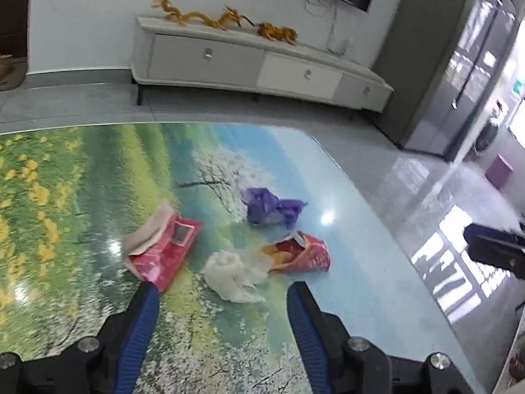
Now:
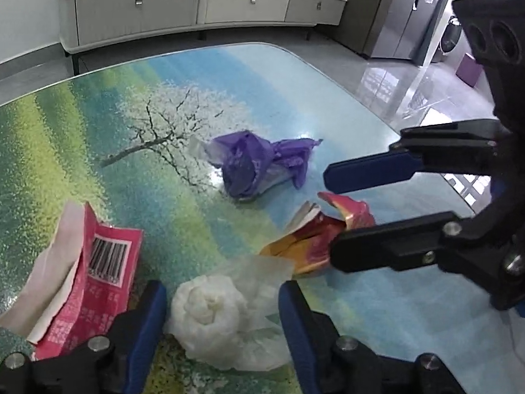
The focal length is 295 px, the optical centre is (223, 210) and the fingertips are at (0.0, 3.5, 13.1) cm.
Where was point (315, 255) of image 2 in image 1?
[286, 261]
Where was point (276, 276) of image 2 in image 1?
[262, 265]
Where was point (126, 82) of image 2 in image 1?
[198, 137]
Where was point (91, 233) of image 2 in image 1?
[176, 217]
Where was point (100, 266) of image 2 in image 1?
[175, 234]
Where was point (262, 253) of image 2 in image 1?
[257, 251]
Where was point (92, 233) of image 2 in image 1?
[176, 217]
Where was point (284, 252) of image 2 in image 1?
[271, 254]
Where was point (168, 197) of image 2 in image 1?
[215, 214]
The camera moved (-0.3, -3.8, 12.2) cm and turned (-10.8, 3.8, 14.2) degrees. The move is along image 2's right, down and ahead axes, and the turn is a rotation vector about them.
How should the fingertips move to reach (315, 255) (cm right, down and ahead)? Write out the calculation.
Match in image 1: (286, 261)
Lens distortion: small
Without the rotation = (286, 261) rotated by (10.8, -3.8, -14.2) degrees = (269, 191)
Shift in y = 191 - 255 = -64 px
Pixels from centre = 191 - 210 = -19 px
Depth = (focal length * move down - pixels from centre * move ahead) / shift = (295 * (-3.8) - (-19) * 12.2) / (-64) = (-1121 - (-231.8)) / (-64) = -889.2 / (-64) = 13.9 cm
Right of the camera ~ 4.5 cm
Down from the camera ~ 2.2 cm
From the fingertips = (right, down, depth) - fingertips = (4.5, 2.2, 13.9) - (0.0, 3.5, 13.1) = (4.5, -1.3, 0.8) cm
Between the fingers? maybe
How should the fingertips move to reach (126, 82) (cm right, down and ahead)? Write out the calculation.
Match in image 1: (198, 137)
Lens distortion: too large to triangulate
Depth ~ 23.1 cm
Right of the camera ~ -8.5 cm
Down from the camera ~ -11.2 cm
From the fingertips = (right, down, depth) - fingertips = (-8.5, -11.2, 23.1) - (0.0, 3.5, 13.1) = (-8.5, -14.7, 10.0) cm
Between the fingers? no
